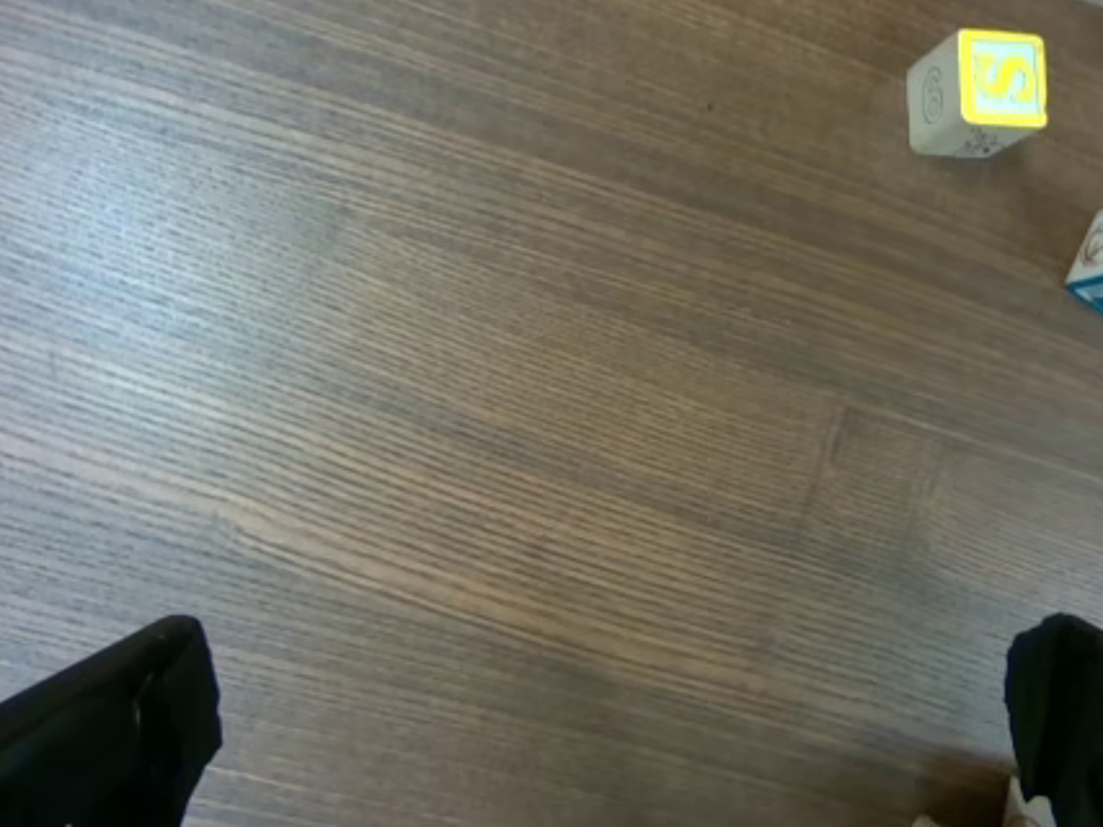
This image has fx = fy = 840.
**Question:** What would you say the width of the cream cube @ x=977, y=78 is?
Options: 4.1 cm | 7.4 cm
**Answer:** 4.1 cm

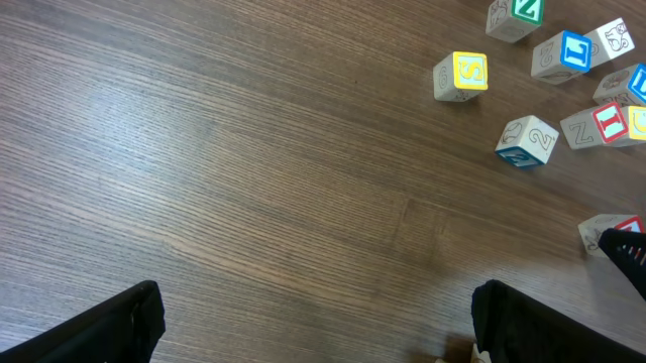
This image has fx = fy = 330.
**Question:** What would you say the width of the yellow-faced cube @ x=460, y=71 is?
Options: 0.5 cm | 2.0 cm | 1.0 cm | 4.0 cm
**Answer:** 4.0 cm

